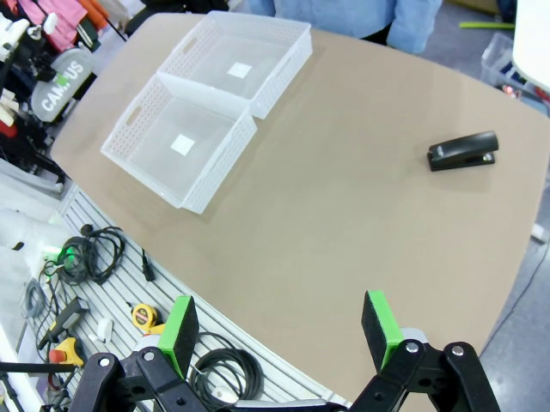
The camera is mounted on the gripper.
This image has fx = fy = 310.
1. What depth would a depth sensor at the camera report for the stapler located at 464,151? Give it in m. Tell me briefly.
Roughly 0.399 m from the viewpoint.
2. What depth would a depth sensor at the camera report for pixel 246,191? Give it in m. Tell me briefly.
Roughly 0.541 m from the viewpoint.
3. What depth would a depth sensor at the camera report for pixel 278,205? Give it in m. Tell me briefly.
Roughly 0.514 m from the viewpoint.
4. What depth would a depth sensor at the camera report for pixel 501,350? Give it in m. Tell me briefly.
Roughly 0.986 m from the viewpoint.
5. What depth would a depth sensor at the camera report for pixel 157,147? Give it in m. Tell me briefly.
Roughly 0.642 m from the viewpoint.
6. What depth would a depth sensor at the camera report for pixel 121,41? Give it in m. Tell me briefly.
Roughly 2.443 m from the viewpoint.
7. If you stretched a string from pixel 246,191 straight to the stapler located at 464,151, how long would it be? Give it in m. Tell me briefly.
Around 0.364 m, point to point.
